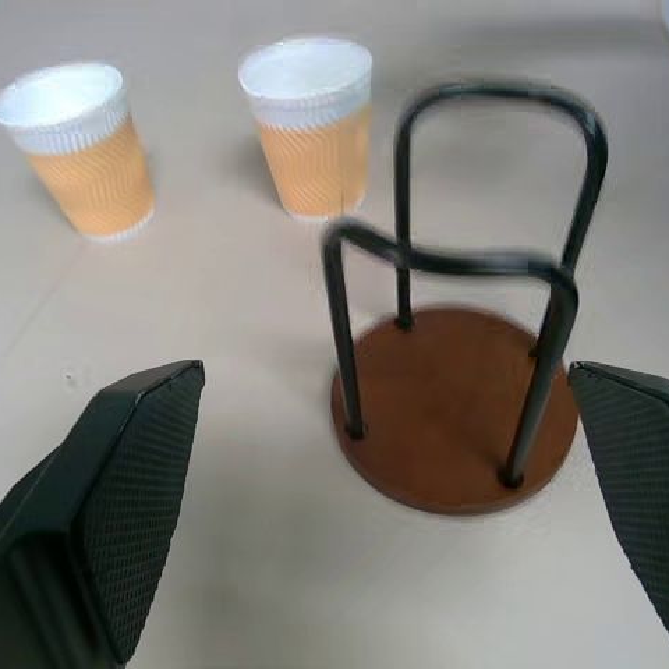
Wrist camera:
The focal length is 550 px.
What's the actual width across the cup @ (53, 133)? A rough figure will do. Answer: 6 cm
